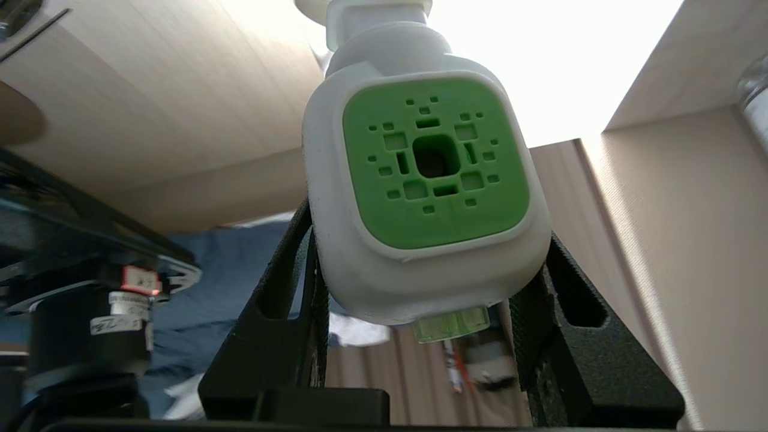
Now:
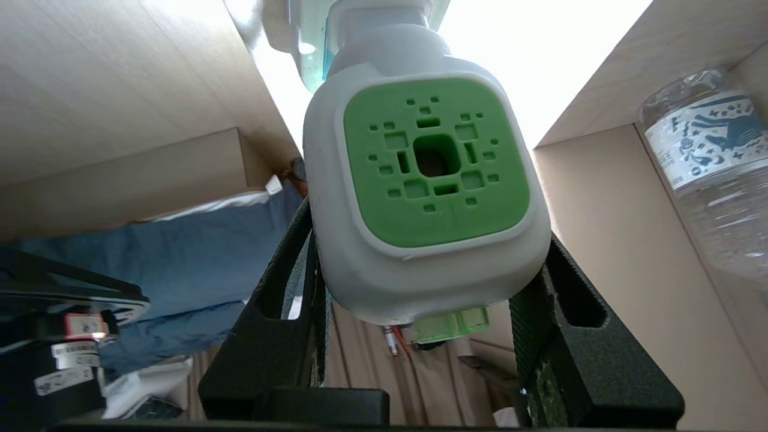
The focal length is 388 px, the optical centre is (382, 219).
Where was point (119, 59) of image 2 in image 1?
[218, 78]
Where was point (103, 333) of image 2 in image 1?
[156, 291]
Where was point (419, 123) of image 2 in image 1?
moved
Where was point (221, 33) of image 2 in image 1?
[305, 55]
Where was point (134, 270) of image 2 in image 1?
[213, 271]
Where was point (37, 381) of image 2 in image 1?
[92, 322]
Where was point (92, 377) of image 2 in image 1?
[140, 328]
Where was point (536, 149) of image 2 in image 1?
[605, 132]
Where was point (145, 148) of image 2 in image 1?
[234, 162]
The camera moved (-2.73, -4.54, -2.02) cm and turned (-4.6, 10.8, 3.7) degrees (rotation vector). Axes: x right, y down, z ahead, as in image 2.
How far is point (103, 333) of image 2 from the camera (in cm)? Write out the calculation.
Same point in image 1: (156, 291)
Lens distortion: small
Corrected for the turn = (156, 291) rotated by (4.6, -10.8, -3.7) degrees = (54, 286)
Shift in x = 54 - 103 = -49 px
Pixels from centre = 54 - 382 = -328 px
Depth = (focal length * move right - pixels from centre * move ahead) / shift = (388 * (-2.73) - (-328) * (-2.02)) / (-49) = (-1059.24 - 662.56) / (-49) = -1721.8 / (-49) = 35.1 cm
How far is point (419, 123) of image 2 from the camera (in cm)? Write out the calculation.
Same point in image 1: it moved, so can't triangulate
Depth by eye ≈ 8.2 cm
